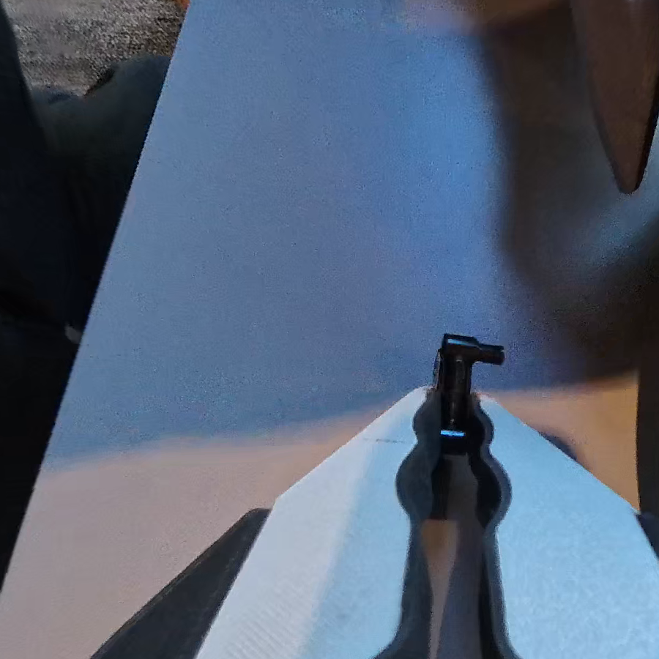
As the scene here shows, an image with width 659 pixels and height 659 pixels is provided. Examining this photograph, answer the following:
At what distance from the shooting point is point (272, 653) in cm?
6.8

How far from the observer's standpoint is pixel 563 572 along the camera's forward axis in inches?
2.89

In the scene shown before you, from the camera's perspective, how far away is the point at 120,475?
0.184m

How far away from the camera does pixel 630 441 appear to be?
0.150 metres

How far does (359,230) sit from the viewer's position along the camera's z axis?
0.660 ft

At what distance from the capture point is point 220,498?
0.174 metres

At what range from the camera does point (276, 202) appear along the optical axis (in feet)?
0.700

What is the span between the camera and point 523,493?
92 millimetres

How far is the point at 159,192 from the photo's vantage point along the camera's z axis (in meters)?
0.225

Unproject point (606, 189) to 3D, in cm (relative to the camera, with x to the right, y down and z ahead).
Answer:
(8.9, -4.3, 18.6)

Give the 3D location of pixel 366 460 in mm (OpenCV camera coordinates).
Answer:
(7, 25, 106)
